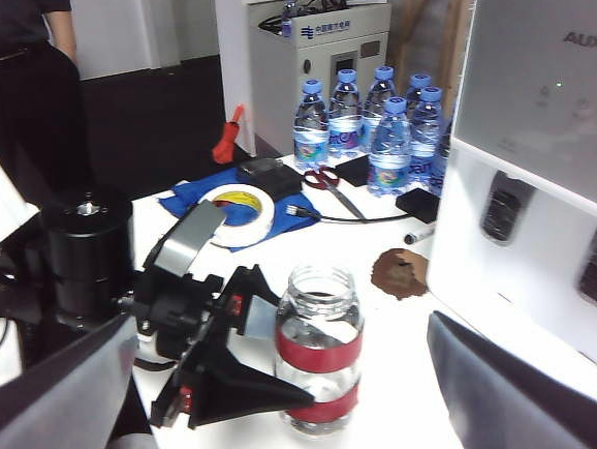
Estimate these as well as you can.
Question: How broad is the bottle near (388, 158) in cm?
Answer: It's about 6.2 centimetres across.

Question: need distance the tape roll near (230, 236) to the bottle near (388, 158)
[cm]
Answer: Straight line: 30.0 centimetres.

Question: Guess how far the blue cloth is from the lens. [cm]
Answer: Its depth is about 82.6 centimetres.

